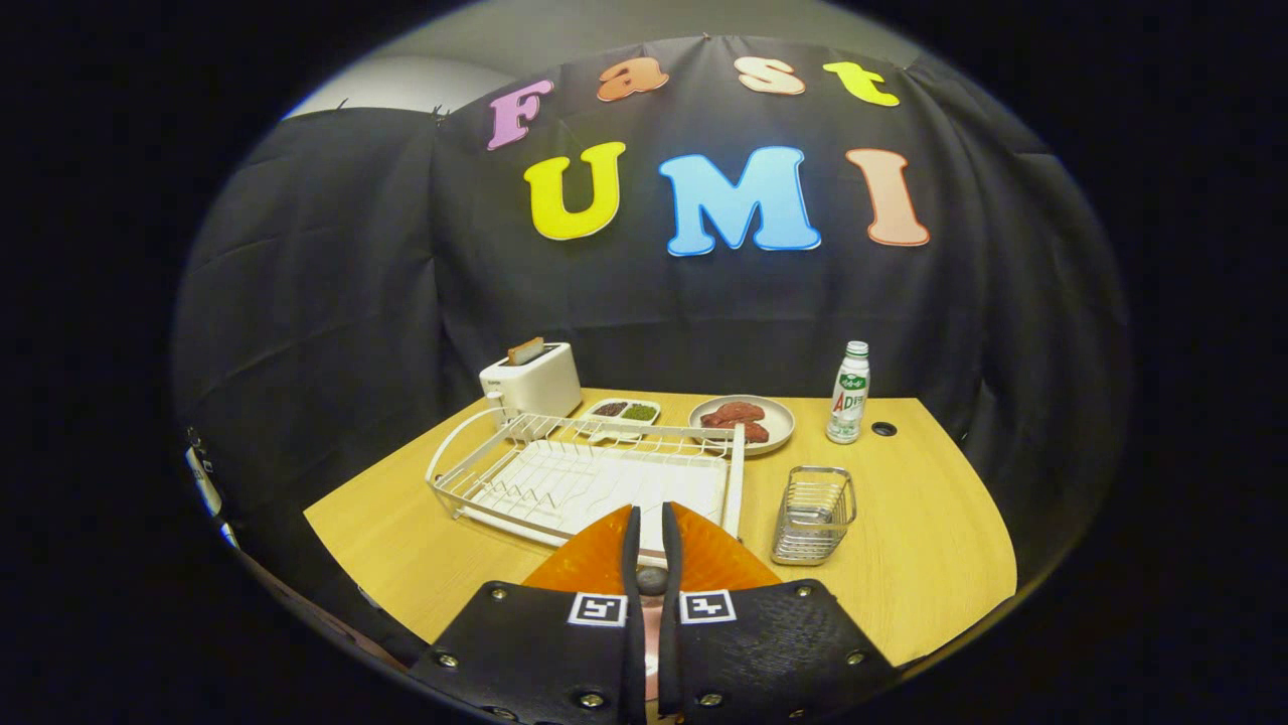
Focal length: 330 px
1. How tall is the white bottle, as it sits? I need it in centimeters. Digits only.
18.6
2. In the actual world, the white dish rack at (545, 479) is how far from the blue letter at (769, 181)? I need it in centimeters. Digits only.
78.4
